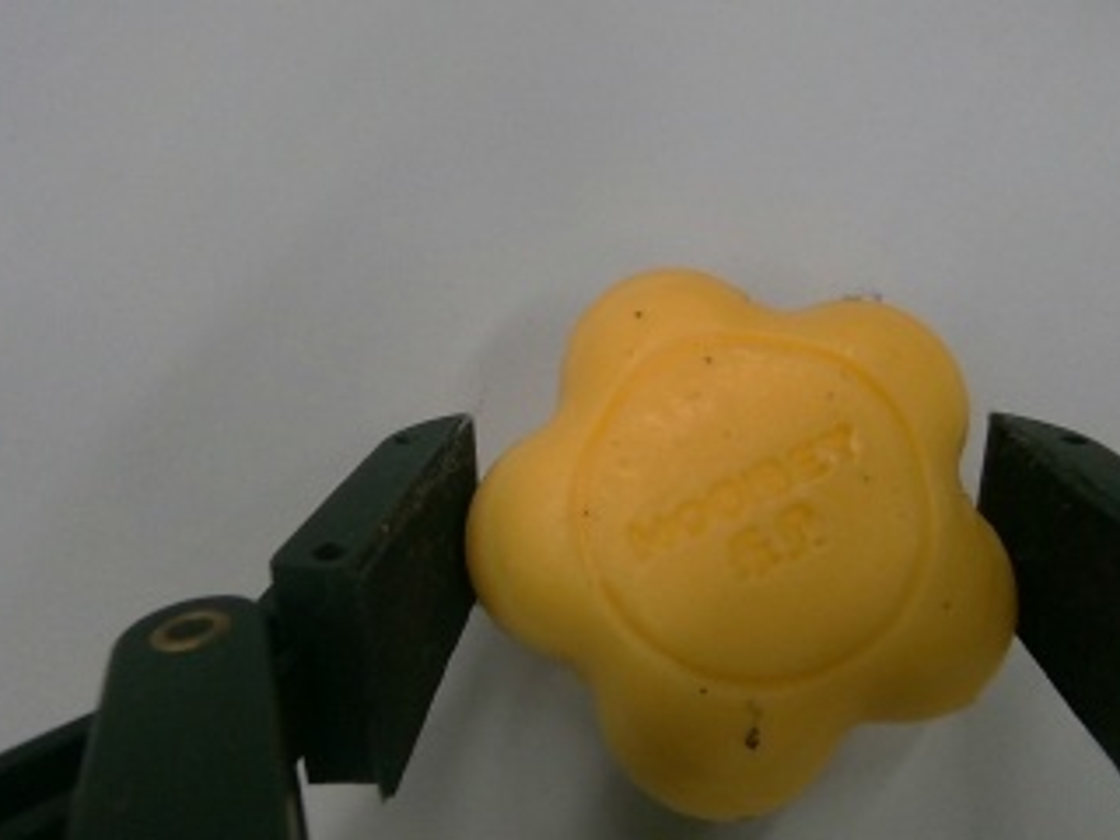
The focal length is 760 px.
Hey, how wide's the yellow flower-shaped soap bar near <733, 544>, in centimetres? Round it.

5 centimetres

